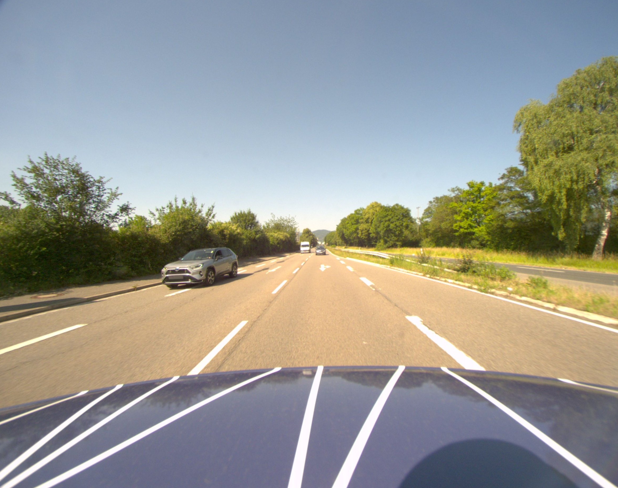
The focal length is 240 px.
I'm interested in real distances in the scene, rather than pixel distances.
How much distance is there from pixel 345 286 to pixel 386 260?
906cm

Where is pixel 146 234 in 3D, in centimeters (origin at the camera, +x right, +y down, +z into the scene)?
(-962, -57, 1489)

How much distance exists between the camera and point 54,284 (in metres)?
10.2

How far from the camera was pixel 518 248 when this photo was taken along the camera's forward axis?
3151 centimetres

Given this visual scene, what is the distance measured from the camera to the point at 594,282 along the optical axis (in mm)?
10288

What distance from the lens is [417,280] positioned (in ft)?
34.5

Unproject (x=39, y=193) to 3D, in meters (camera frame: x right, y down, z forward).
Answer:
(-10.97, -2.07, 10.45)

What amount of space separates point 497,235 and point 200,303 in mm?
41491

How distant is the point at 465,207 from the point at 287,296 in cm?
4310

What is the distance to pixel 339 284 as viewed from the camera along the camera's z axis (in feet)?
33.2

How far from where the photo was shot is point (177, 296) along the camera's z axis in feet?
30.4

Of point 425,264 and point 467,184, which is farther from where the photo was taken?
point 467,184

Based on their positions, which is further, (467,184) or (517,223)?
(467,184)

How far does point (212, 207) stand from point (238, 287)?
496 inches

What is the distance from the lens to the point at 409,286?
907 cm

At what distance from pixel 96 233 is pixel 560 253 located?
4062 cm

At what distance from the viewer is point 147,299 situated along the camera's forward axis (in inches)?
355

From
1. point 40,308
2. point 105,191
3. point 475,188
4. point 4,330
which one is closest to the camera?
point 4,330

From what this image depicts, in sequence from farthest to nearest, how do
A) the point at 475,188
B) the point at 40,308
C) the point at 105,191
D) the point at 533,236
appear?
the point at 475,188 → the point at 533,236 → the point at 105,191 → the point at 40,308

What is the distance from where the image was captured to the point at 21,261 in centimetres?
946

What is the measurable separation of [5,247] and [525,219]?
135ft

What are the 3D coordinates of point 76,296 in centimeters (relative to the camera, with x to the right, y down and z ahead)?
(-861, 196, 942)

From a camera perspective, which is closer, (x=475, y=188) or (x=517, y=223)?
(x=517, y=223)
